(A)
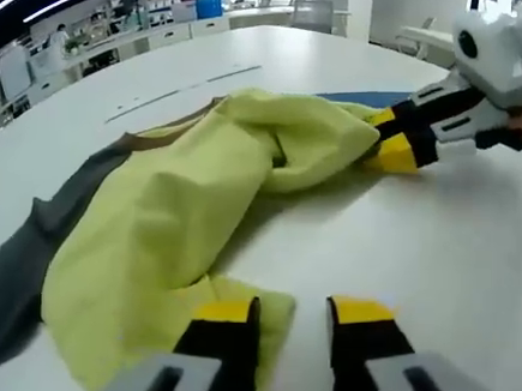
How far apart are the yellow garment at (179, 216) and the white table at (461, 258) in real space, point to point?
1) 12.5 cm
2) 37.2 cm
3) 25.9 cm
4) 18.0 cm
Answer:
4)
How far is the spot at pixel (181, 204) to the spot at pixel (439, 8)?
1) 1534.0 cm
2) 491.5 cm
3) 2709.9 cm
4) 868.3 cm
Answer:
2)
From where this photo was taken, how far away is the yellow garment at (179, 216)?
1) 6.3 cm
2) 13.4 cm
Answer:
2)
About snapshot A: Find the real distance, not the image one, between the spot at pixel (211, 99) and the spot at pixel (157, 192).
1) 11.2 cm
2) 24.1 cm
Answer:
2)
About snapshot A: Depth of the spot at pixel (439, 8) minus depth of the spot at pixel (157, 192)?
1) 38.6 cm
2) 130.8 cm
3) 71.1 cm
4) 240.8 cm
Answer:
4)
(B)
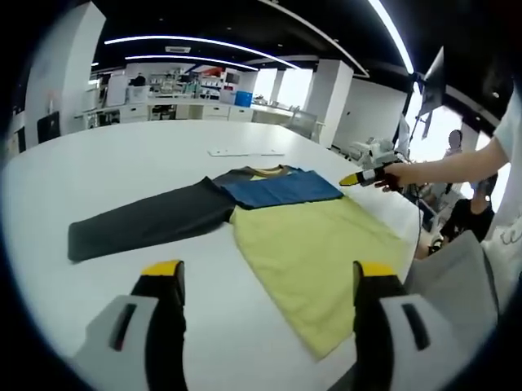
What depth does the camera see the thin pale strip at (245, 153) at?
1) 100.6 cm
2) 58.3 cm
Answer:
2)
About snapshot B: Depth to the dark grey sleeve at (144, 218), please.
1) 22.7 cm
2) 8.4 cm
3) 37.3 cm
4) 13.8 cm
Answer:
1)
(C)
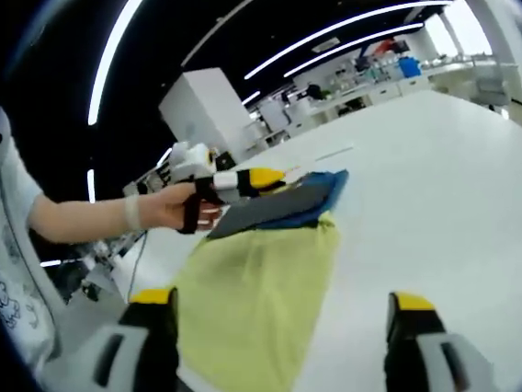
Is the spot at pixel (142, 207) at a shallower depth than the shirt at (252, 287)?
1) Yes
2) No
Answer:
2)
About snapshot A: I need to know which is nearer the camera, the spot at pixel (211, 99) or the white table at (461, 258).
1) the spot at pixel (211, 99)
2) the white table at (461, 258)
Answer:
2)
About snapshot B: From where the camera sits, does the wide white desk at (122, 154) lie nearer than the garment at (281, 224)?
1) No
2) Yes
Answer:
1)
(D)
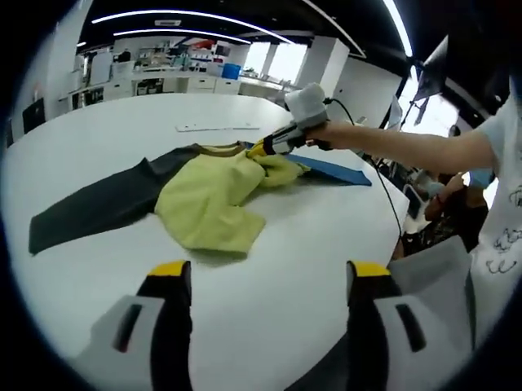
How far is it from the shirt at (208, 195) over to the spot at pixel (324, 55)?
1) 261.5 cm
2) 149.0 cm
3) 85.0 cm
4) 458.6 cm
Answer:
4)
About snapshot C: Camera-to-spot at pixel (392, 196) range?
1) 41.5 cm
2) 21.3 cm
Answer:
2)
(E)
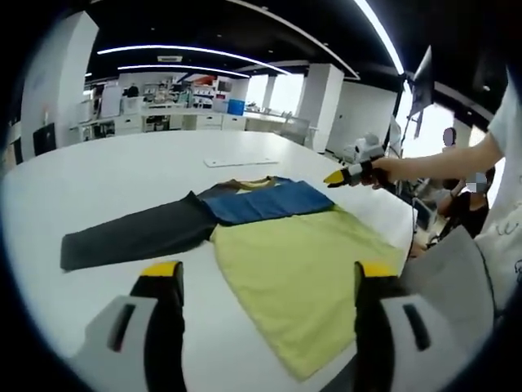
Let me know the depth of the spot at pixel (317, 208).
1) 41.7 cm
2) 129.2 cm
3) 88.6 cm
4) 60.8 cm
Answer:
1)
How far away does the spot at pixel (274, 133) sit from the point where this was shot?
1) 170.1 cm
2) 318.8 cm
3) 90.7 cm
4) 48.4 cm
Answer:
2)
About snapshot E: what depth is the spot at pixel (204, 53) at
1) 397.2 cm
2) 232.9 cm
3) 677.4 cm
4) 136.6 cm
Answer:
1)
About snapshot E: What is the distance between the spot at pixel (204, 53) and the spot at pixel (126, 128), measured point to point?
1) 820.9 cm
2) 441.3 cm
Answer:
2)
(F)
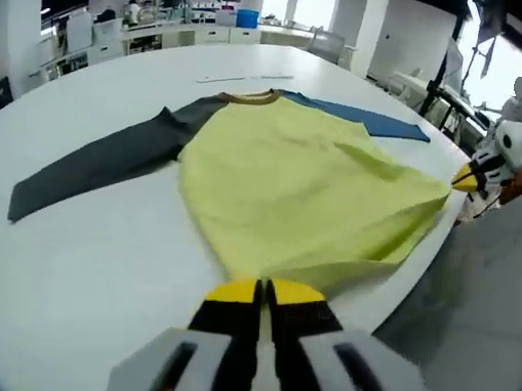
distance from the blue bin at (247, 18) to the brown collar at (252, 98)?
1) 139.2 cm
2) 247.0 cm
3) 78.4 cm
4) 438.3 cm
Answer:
2)
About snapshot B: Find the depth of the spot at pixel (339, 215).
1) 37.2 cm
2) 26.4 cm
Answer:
1)
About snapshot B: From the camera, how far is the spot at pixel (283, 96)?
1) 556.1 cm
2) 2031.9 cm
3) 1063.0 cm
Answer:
1)
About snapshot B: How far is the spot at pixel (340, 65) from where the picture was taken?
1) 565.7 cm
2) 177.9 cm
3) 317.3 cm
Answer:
3)
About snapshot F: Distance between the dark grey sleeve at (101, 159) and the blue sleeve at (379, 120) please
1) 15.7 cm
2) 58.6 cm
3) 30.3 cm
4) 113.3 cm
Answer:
2)
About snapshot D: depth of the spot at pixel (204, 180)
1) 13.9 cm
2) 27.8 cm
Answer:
2)
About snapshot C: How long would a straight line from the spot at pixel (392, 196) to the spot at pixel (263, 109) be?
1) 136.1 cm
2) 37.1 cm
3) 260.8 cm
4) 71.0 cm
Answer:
3)
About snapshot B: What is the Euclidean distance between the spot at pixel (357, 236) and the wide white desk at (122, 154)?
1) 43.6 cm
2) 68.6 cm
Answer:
2)
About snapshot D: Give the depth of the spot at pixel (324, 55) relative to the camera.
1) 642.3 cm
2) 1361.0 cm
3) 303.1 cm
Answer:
3)
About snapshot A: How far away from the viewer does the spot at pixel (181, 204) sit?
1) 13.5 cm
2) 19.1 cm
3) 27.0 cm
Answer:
1)
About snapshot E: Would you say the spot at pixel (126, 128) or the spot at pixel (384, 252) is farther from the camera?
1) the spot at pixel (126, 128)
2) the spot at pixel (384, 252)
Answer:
1)
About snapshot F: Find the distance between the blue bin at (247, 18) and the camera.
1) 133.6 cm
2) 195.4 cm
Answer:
2)
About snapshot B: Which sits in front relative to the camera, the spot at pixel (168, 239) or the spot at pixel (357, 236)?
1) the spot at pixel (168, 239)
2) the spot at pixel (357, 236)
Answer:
1)
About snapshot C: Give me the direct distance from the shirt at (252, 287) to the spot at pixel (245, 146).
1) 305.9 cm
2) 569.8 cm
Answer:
1)
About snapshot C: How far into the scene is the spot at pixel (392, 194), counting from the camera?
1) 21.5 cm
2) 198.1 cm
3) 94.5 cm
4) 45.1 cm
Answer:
1)
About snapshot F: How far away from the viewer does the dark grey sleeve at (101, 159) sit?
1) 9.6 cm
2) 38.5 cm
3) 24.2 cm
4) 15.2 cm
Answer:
3)
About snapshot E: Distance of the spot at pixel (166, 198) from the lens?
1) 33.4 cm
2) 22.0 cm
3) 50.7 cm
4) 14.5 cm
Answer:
1)
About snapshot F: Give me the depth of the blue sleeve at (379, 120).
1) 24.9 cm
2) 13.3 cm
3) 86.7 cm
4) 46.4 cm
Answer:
4)
